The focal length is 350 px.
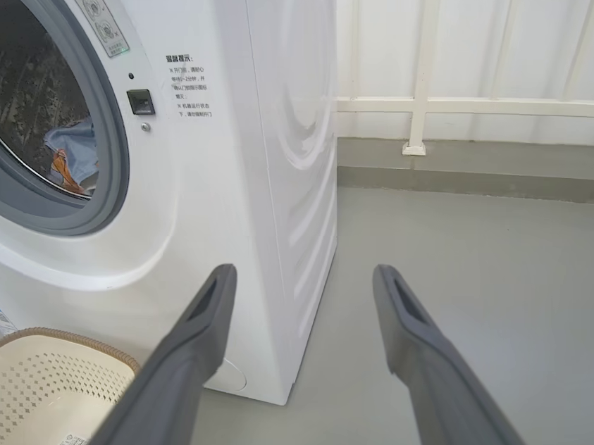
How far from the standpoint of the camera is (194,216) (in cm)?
32.6

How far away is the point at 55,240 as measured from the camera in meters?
0.442

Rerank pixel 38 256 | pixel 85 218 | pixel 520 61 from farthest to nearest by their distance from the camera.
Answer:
pixel 520 61, pixel 38 256, pixel 85 218

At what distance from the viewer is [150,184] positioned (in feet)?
1.122

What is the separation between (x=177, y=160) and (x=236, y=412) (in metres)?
0.403

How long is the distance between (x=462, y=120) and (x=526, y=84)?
19.4 centimetres

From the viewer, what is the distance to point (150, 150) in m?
0.317

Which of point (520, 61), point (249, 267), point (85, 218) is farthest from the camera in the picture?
point (520, 61)

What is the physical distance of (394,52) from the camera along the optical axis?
0.991m

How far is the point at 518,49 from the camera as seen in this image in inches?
36.50

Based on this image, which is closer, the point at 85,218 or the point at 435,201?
the point at 85,218

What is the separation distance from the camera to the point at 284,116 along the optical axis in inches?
14.28

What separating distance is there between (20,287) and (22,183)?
15.7 cm

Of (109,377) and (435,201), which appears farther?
(435,201)

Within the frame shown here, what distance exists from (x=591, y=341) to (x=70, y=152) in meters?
0.877

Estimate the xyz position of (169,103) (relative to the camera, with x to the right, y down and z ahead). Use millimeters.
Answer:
(-99, -93, 266)

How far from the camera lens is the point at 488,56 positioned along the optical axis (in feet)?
3.126

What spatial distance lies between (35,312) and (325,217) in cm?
49.6

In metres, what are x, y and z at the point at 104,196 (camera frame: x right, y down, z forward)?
(-0.205, -0.028, 0.365)

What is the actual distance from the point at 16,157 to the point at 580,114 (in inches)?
51.27

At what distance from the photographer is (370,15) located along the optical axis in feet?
3.123

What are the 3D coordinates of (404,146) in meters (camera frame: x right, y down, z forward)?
(0.346, -0.248, 1.127)
